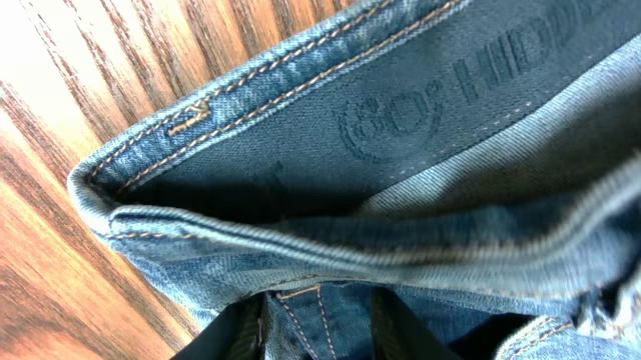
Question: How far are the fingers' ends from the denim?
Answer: Something like 1.9 in.

